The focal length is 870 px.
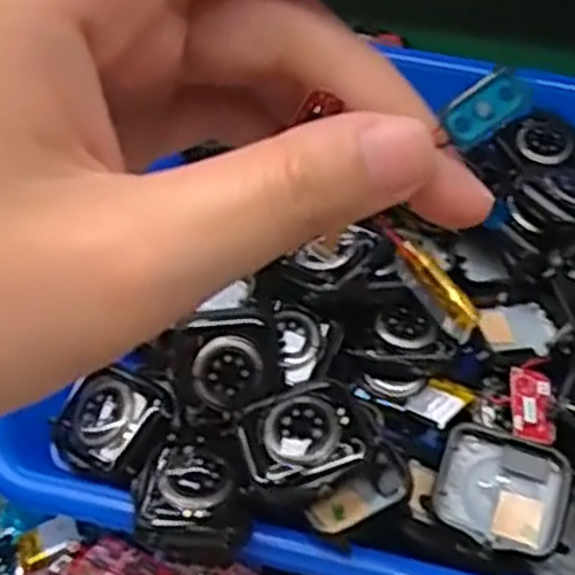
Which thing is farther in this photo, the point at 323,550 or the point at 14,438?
the point at 14,438

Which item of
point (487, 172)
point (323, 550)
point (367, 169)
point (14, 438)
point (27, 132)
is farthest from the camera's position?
point (487, 172)

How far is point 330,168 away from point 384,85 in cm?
2.5

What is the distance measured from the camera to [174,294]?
0.122 meters

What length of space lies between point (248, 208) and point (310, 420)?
0.174 metres

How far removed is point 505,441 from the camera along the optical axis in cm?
30.7

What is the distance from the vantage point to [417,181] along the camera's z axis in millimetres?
141

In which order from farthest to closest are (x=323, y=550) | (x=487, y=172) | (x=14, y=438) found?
(x=487, y=172)
(x=14, y=438)
(x=323, y=550)

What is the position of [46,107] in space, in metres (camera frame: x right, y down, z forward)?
(-0.033, -0.025, 0.118)

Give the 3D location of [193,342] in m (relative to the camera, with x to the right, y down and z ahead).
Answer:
(-0.032, 0.018, 0.304)

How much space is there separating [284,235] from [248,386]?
18.0cm

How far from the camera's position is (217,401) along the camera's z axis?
30.6 centimetres

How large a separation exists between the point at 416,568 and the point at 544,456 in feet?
0.197

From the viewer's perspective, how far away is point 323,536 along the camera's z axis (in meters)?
0.283

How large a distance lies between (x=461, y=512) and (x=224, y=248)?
0.681ft

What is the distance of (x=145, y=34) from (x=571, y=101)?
1.088ft

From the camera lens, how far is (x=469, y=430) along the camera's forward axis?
0.309 m

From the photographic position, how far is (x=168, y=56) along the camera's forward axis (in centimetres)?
13.2

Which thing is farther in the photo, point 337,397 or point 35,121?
point 337,397

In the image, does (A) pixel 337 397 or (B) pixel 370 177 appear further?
(A) pixel 337 397

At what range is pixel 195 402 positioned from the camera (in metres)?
0.308

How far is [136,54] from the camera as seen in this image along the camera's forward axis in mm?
126

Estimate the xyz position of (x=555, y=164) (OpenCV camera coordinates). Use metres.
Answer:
(0.119, -0.055, 0.379)
